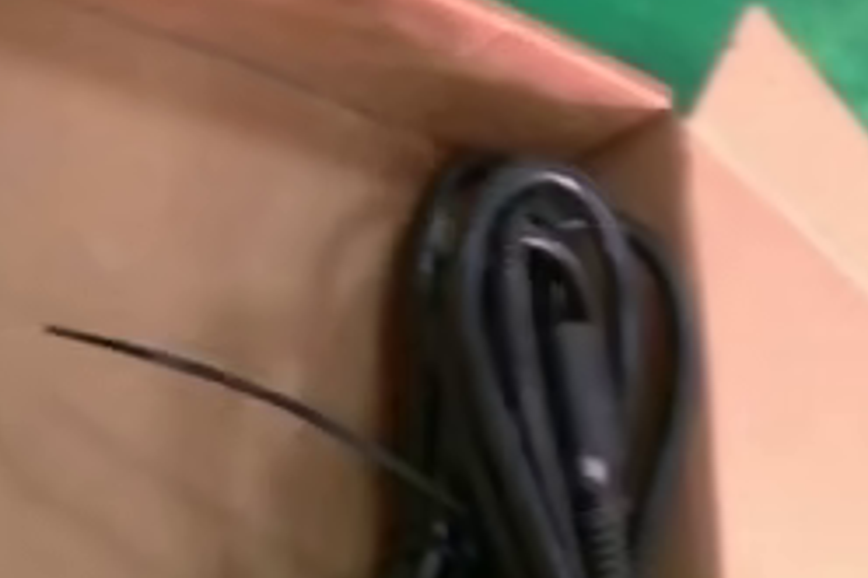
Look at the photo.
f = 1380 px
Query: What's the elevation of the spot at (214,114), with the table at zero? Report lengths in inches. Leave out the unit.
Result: 0.0
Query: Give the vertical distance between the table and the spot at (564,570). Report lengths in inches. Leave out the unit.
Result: 2.0
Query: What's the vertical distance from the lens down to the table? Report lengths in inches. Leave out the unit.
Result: 9.8
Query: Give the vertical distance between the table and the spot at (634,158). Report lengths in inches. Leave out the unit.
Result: 1.5
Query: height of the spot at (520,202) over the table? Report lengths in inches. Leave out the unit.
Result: 2.0
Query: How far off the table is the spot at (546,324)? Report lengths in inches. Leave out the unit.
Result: 1.9
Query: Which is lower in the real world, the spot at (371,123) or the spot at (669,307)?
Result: spot at (371,123)
